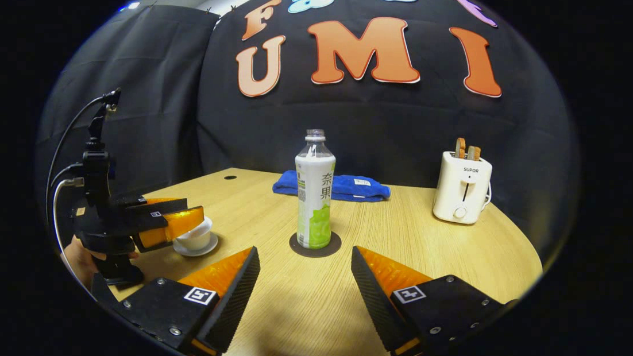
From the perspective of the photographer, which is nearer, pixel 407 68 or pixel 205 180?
pixel 407 68

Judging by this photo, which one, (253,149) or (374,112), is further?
(253,149)

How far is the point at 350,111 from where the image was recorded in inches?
20.06

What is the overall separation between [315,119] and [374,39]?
360mm

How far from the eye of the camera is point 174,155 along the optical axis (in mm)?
772

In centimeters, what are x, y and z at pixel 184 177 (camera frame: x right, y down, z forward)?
(-72.2, 0.6, 83.1)

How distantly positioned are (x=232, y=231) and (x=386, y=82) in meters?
0.56

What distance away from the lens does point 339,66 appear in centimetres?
46.0

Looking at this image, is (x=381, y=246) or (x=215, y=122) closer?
(x=381, y=246)

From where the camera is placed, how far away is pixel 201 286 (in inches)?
2.91

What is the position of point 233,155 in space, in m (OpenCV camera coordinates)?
(-0.374, -0.112, 0.770)

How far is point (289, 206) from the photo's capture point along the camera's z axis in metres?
0.45

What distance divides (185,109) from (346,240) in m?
1.00

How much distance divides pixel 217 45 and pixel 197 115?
1.557ft

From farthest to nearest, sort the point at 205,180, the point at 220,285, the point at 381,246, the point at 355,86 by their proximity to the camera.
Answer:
the point at 205,180 → the point at 355,86 → the point at 381,246 → the point at 220,285

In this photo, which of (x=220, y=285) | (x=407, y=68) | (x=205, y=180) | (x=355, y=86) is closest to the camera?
(x=220, y=285)

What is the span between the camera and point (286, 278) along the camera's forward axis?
0.22m

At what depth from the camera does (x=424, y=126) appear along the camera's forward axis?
17.23 inches

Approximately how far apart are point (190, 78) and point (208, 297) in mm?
1124

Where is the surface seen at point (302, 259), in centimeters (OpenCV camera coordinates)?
(-2.0, 14.4, 26.1)

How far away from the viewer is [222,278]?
8.8 cm

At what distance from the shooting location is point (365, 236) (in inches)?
12.60

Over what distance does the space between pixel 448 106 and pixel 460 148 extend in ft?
0.47
